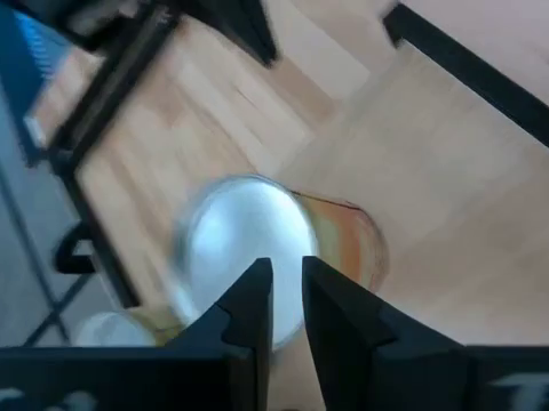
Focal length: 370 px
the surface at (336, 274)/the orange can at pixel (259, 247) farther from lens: The orange can at pixel (259, 247)
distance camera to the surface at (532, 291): 7.0 in
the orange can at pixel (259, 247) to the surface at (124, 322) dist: 3.1 in
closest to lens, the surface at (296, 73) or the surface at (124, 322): The surface at (124, 322)
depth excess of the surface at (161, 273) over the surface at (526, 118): 12.4 in
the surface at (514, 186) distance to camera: 7.2 in
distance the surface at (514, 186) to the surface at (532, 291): 1.9 in
